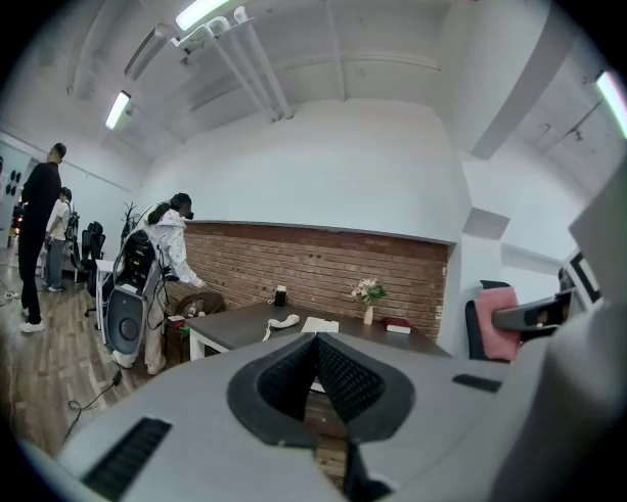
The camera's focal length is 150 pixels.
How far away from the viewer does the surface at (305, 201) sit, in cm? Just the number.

124

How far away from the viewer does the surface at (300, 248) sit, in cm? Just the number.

133

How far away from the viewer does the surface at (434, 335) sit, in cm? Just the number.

94

